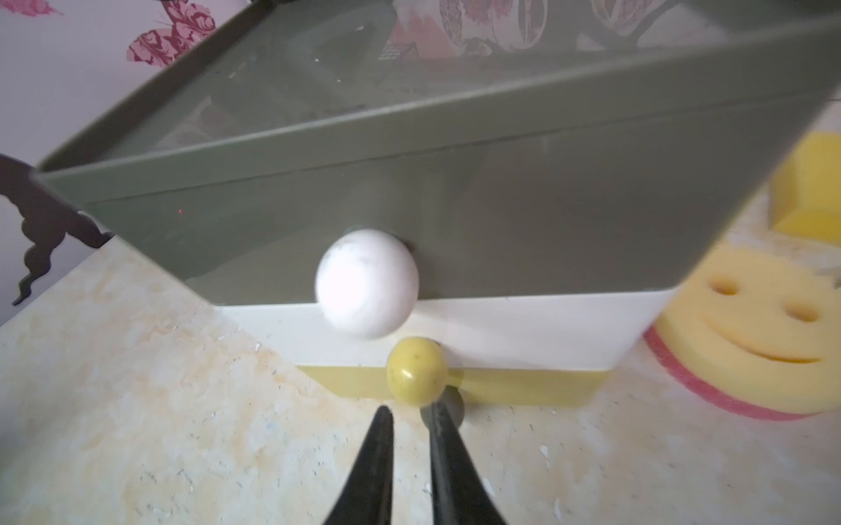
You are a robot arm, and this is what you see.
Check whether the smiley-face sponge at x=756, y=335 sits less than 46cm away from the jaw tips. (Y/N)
Y
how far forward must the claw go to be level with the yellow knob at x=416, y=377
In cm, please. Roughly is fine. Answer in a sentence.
Along the gripper's pointing direction, the yellow knob at x=416, y=377 lies ahead of the fingertips by 3cm.
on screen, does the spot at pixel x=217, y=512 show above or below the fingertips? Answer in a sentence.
In the picture, the spot at pixel x=217, y=512 is below the fingertips.
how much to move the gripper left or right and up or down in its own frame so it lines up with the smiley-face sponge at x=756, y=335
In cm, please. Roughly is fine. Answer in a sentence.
Aligning the claw with the smiley-face sponge at x=756, y=335 in the gripper frame takes 20cm right and 3cm down.
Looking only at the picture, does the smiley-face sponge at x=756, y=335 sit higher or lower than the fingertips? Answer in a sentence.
In the picture, the smiley-face sponge at x=756, y=335 appears higher than the fingertips.
